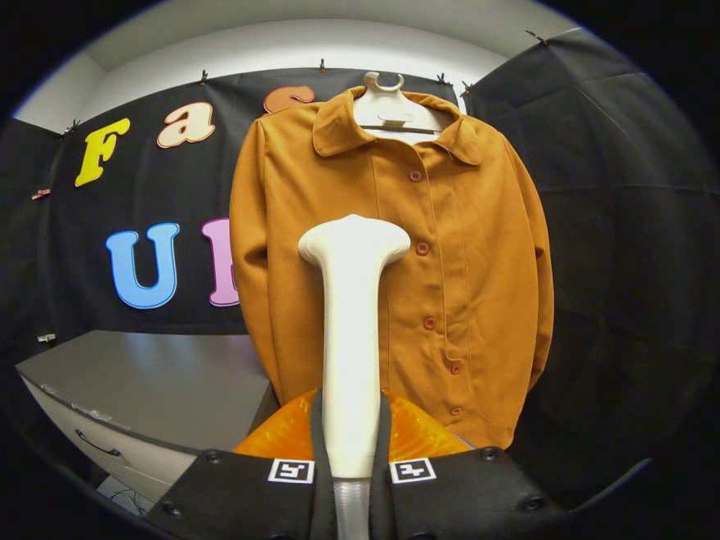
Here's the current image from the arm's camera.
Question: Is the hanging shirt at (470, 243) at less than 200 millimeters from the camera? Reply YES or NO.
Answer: NO

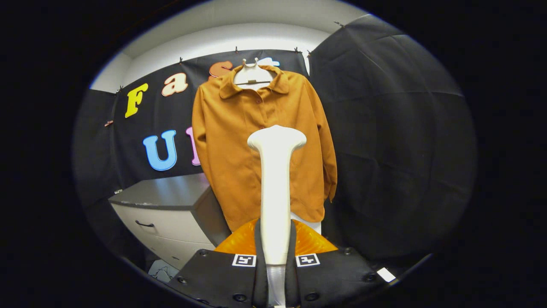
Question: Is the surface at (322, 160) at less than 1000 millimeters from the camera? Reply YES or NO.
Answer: YES

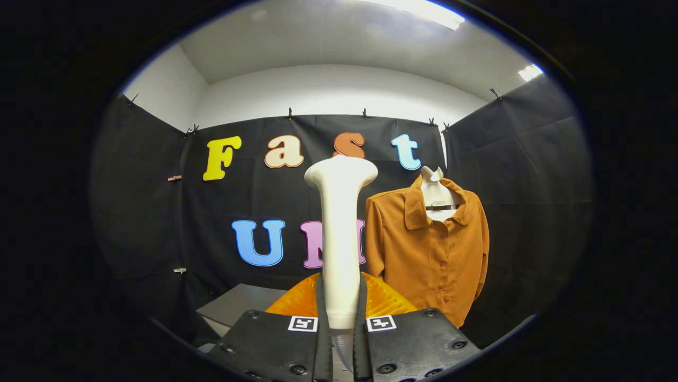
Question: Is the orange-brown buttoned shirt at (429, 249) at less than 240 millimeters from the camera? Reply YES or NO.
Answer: NO

